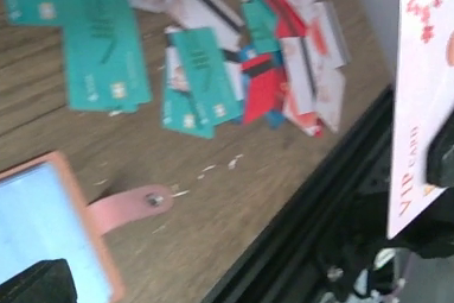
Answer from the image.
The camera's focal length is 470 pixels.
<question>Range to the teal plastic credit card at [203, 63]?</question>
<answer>around 0.412 m</answer>
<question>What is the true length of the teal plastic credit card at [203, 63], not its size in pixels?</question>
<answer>around 0.087 m</answer>
